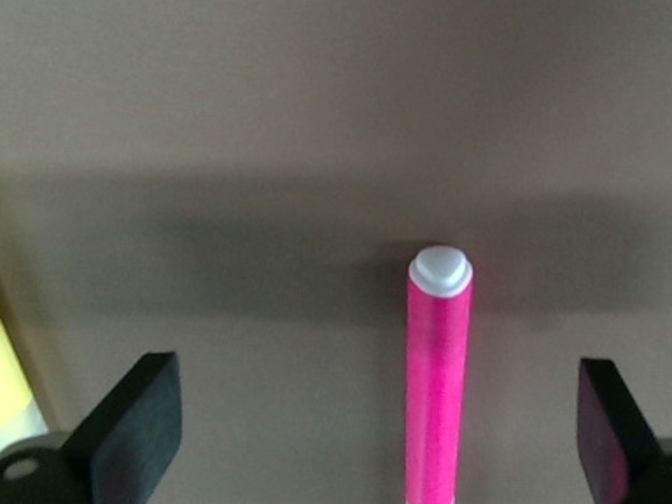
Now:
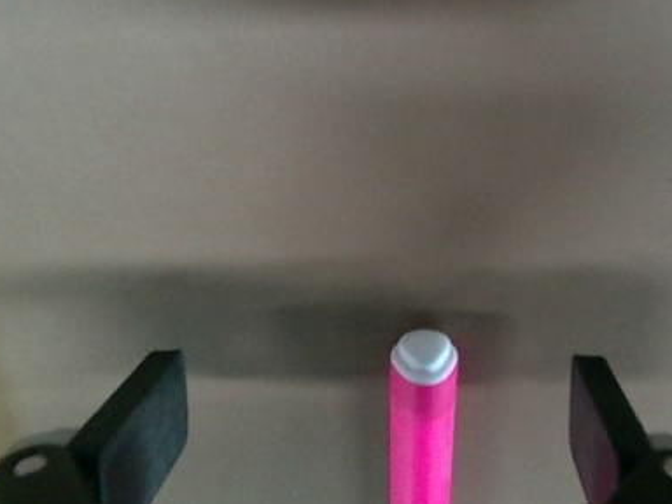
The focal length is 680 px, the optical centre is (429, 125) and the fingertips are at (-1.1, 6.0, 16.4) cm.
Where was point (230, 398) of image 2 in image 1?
[255, 314]
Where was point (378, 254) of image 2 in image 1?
[397, 173]
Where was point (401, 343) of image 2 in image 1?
[419, 259]
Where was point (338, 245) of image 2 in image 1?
[358, 164]
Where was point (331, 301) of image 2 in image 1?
[352, 218]
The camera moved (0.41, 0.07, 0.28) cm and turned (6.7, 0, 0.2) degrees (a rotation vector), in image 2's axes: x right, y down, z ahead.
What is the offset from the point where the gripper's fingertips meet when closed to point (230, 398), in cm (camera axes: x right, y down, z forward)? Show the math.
Match in image 1: (255, 314)
Lens distortion: small
With the camera's turn undone = (255, 314) rotated by (-6.7, 0, -0.2) degrees = (249, 404)
Disparity in x = 249 - 230 = 19 px
Pixels from centre = 249 - 429 = -180 px
Depth = (focal length * move right - pixels from centre * move ahead) / disparity = (680 * 0.41 - (-180) * 0.28) / 19 = (278.8 - (-50.4)) / 19 = 329.2 / 19 = 17.3 cm
Right of the camera = (x - centre x) * depth / focal length = (230 - 429) * 17.3 / 680 = -5.1 cm
Down from the camera = (y - centre y) * depth / focal length = (398 - 125) * 17.3 / 680 = 6.9 cm
Offset = (right, down, depth) - fingertips = (-5.1, 6.9, 17.3) - (-1.1, 6.0, 16.4) = (-4.0, 0.9, 0.9) cm
Would closing now pinch that exact spot? maybe
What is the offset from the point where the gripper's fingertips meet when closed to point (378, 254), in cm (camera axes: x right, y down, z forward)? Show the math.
Match in image 1: (397, 173)
Lens distortion: small
With the camera's turn undone = (397, 173) rotated by (-6.7, 0, -0.2) degrees = (397, 254)
Disparity in x = 397 - 378 = 19 px
Pixels from centre = 397 - 429 = -32 px
Depth = (focal length * move right - pixels from centre * move ahead) / disparity = (680 * 0.41 - (-32) * 0.28) / 19 = (278.8 - (-8.96)) / 19 = 287.76 / 19 = 15.1 cm
Right of the camera = (x - centre x) * depth / focal length = (378 - 429) * 15.1 / 680 = -1.1 cm
Down from the camera = (y - centre y) * depth / focal length = (254 - 125) * 15.1 / 680 = 2.9 cm
Offset = (right, down, depth) - fingertips = (-1.1, 2.9, 15.1) - (-1.1, 6.0, 16.4) = (0.0, -3.1, -1.3) cm
Would closing now pinch that exact spot? no
